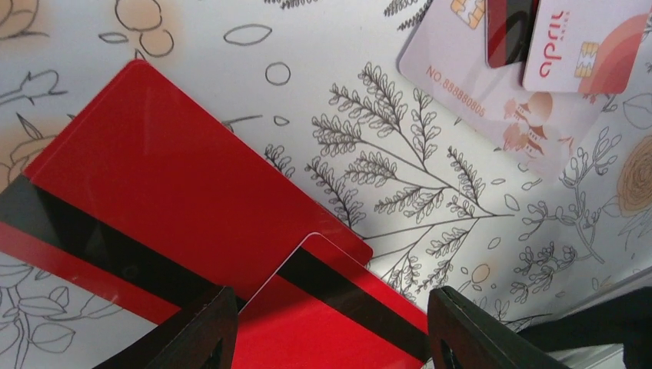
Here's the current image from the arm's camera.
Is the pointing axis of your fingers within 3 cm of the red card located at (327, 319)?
yep
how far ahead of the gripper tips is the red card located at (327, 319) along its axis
1.1 cm
